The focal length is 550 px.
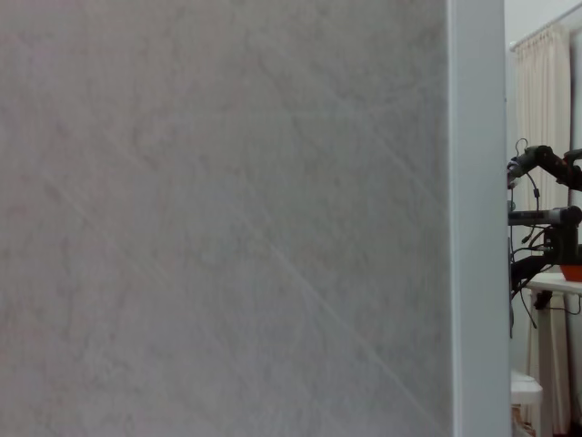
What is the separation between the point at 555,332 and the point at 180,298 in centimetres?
204.4

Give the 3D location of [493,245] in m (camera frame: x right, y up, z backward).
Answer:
(0.197, -0.026, -0.556)

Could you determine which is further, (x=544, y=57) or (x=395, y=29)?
(x=544, y=57)

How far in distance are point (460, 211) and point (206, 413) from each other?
12.43 inches

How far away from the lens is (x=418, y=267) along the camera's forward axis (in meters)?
0.55

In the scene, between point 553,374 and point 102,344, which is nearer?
point 102,344

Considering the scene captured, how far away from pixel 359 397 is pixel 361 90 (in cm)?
30.3

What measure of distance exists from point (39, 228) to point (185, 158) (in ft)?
0.48

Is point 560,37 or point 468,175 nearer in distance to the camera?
point 468,175

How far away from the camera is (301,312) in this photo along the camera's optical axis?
53.5 centimetres

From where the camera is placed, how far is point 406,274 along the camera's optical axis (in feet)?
1.80

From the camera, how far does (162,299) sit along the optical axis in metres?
0.52

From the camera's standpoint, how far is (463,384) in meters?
0.55

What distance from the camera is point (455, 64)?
1.831 ft

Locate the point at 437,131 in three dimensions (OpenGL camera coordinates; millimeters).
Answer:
(142, 89, -556)

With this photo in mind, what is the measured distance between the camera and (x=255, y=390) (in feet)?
1.74

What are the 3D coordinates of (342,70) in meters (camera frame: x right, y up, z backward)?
(0.045, 0.147, -0.546)

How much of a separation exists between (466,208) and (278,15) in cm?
26.5

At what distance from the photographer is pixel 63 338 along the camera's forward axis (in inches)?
20.07

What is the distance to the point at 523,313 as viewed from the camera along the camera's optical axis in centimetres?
236.4

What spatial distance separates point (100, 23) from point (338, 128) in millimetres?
245
